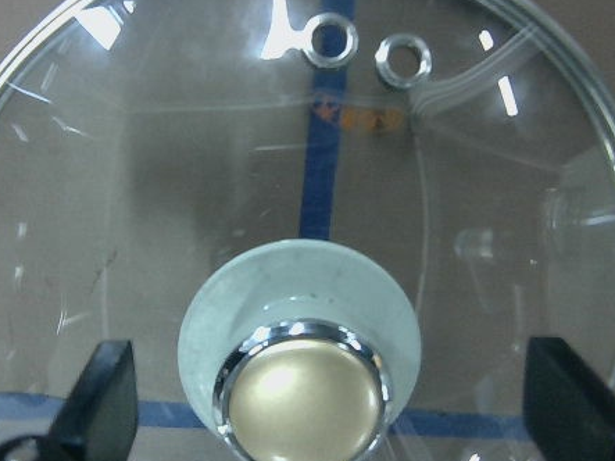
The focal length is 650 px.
Which is nearest the camera out of pixel (282, 257) and pixel (61, 360)? Format: JSON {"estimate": "pixel (282, 257)"}
How distant is pixel (467, 49) from pixel (61, 360) in inches? Format: JSON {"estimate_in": 6.7}
how far apart pixel (346, 156) and pixel (379, 235)
In inches, please. Format: JSON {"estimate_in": 1.2}
I'd like to know the distance between pixel (72, 40) and pixel (132, 410). In inches, please. Format: JSON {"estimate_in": 4.5}
For this image, is pixel (467, 49) less than 12 inches away from the camera? Format: JSON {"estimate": true}
